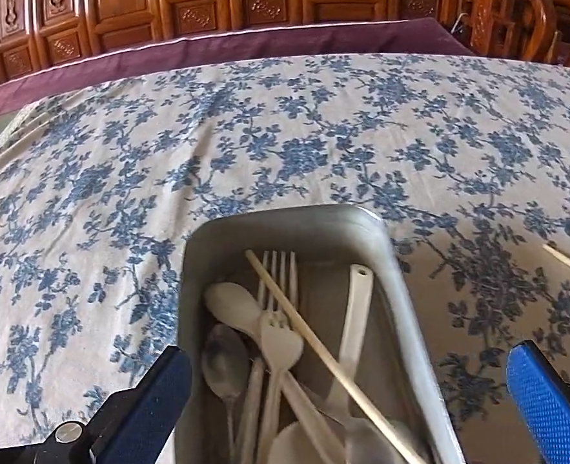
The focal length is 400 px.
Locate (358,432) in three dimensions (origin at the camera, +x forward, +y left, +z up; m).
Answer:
(0.179, -0.034, -0.101)

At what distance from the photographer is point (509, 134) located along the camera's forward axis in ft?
1.315

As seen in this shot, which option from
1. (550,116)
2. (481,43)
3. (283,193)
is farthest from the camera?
(481,43)

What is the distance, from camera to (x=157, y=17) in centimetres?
107.6

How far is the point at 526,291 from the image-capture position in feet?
0.819

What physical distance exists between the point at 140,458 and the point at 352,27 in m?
1.159

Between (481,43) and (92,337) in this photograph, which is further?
(481,43)

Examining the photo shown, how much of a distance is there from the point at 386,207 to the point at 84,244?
0.267m

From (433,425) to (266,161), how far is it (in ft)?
0.936

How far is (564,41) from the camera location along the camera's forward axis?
2.356 feet

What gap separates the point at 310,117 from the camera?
1.442 ft

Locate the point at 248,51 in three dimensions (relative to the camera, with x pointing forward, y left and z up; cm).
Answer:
(92.7, 10.4, 45.1)

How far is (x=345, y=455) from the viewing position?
172mm

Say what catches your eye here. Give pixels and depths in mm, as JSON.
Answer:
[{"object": "metal tray", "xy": [410, 314], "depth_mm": 192}]

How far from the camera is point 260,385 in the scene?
21.2 centimetres

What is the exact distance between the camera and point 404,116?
432 millimetres

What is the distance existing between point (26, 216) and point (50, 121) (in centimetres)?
21.3

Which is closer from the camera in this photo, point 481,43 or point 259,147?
point 259,147
